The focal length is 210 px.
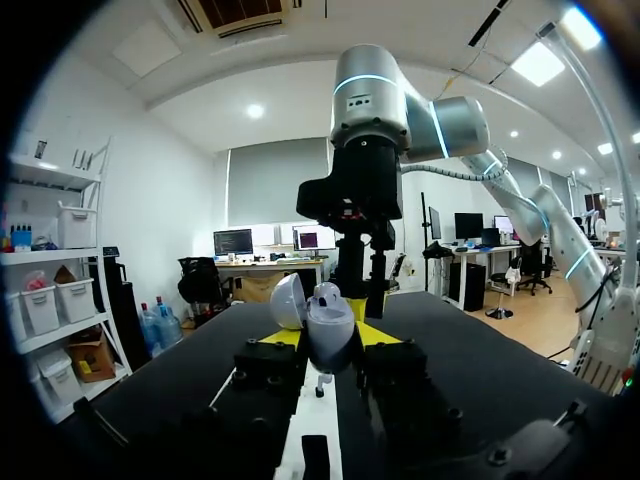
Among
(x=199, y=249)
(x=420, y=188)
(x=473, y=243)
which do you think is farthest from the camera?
(x=420, y=188)

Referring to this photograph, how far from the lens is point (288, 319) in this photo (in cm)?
9.8

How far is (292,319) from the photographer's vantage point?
9.7 centimetres

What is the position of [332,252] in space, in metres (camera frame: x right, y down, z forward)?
(0.038, 0.118, 2.926)

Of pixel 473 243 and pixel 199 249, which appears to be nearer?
pixel 473 243

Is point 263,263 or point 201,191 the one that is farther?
point 201,191

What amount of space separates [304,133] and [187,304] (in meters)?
2.849

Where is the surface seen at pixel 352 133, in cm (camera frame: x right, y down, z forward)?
(2.4, -11.6, 19.9)

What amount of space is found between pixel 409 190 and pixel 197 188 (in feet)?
10.229

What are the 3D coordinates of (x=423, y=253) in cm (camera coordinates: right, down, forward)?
(103.6, 10.5, 216.9)

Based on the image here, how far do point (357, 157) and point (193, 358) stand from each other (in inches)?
16.63

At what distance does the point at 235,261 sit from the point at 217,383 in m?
2.471

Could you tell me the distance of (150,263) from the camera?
1.624 meters

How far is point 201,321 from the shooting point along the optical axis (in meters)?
2.106

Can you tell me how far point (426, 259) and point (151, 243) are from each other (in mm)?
3120

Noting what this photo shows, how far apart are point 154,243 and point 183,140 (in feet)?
4.683

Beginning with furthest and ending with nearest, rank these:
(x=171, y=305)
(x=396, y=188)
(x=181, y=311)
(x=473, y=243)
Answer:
(x=473, y=243), (x=181, y=311), (x=171, y=305), (x=396, y=188)

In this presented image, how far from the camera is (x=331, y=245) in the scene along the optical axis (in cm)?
275.8

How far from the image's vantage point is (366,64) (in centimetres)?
18.9

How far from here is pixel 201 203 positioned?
263.7 centimetres

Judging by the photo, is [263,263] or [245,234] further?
[245,234]

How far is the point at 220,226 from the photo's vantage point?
293.6 centimetres

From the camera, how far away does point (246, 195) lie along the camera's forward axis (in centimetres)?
293.5
